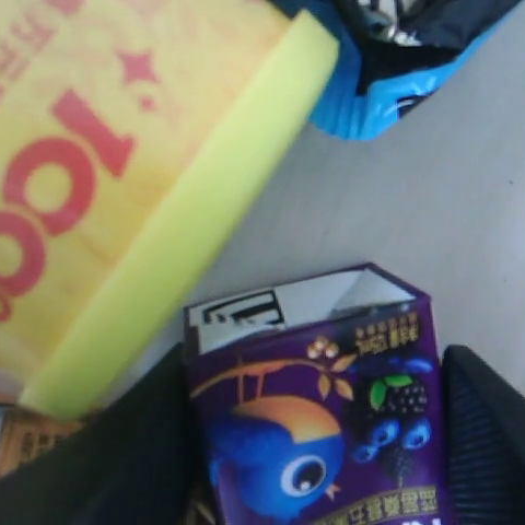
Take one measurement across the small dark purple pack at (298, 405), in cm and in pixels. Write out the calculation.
Actual size ~ 4.2 cm
Edges: (199, 415), (440, 391)
Apparent size = sqrt((440 - 199)**2 + (415 - 391)**2) = 242 px
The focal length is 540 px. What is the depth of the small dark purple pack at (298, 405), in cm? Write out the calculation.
Depth = focal length * actual size / apparent size = 540 * 4.2 / 242 = 9.4 cm
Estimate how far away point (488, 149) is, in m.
0.136
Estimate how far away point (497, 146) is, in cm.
13.7
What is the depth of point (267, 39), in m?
0.061
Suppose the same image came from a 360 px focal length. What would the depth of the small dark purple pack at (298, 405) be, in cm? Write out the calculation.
Depth = focal length * actual size / apparent size = 360 * 4.2 / 242 = 6.2 cm
